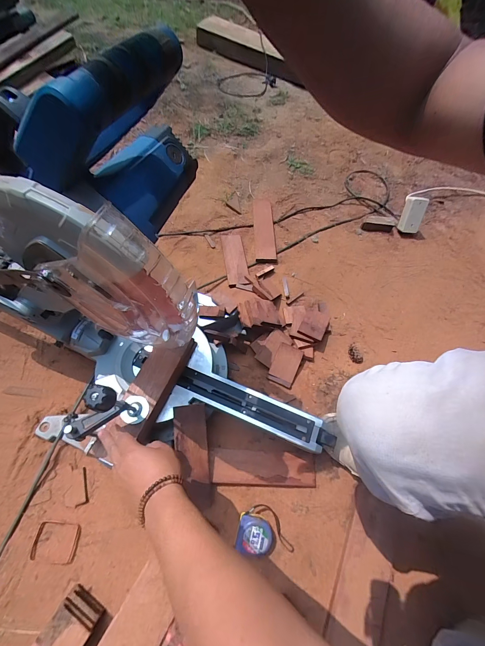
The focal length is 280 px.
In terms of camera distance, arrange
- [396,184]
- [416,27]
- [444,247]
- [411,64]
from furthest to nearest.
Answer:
1. [396,184]
2. [444,247]
3. [411,64]
4. [416,27]

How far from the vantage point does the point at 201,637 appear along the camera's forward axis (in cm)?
20.9

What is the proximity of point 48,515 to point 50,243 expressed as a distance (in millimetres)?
582

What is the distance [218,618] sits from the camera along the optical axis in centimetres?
21.3

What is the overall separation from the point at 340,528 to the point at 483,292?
2.739ft

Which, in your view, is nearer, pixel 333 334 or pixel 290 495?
pixel 290 495

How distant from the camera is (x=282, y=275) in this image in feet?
2.797

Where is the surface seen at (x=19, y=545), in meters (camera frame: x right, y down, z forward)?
(-0.430, 0.429, 0.544)

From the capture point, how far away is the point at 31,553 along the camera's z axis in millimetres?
537

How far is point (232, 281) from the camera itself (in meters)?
0.819

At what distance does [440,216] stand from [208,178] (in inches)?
35.18

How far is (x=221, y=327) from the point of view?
70.6 cm

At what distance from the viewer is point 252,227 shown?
961 millimetres

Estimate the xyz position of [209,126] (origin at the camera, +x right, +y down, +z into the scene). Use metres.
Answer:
(-0.147, -0.872, 1.253)

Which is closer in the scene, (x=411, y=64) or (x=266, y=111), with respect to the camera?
(x=411, y=64)

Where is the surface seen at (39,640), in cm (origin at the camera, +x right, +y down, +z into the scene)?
(-32.4, 50.8, 45.1)

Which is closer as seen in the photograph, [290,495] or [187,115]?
[290,495]

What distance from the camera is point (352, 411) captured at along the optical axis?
11.80 inches

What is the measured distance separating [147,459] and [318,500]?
41.3 centimetres

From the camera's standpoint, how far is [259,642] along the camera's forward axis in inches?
7.65

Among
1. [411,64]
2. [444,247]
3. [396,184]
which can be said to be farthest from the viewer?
[396,184]

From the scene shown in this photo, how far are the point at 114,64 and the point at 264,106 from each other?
1429 millimetres

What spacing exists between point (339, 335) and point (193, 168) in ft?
1.821
